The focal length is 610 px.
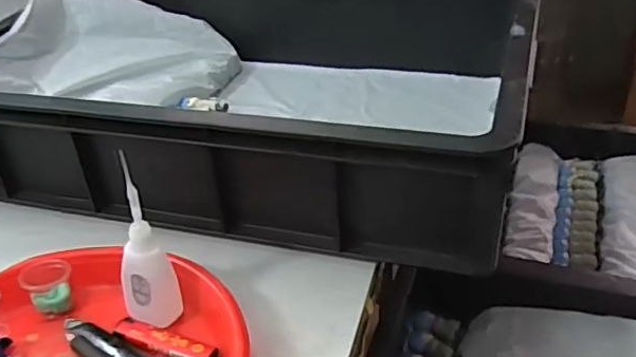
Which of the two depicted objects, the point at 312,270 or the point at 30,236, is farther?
the point at 30,236

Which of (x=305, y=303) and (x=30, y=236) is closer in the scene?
(x=305, y=303)

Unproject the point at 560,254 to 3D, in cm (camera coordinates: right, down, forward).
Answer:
(32.8, 10.4, 83.6)

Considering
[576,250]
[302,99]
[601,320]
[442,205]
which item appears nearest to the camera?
[442,205]

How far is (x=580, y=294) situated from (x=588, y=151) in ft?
1.388

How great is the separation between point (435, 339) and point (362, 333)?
0.913ft

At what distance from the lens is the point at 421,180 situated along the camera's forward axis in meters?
0.449

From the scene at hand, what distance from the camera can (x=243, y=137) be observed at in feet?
1.563

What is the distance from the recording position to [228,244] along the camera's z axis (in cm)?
52.4

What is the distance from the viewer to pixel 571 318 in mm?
669

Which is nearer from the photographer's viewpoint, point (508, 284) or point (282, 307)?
point (282, 307)

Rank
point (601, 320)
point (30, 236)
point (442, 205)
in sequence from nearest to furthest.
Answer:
point (442, 205), point (30, 236), point (601, 320)

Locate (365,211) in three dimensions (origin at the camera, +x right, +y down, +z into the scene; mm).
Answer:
(36, 27, 474)

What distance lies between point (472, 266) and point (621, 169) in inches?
24.77

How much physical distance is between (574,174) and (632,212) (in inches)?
4.45

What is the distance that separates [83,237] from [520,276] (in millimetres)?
476

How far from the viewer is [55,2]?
765 mm

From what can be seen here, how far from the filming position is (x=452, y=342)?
715 millimetres

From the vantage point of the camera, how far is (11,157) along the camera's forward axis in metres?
0.579

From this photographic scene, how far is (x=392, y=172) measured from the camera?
0.453m

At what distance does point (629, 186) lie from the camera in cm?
94.7

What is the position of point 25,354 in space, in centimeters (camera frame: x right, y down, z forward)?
(-21.3, 12.9, 43.0)

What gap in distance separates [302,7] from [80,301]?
0.537 metres
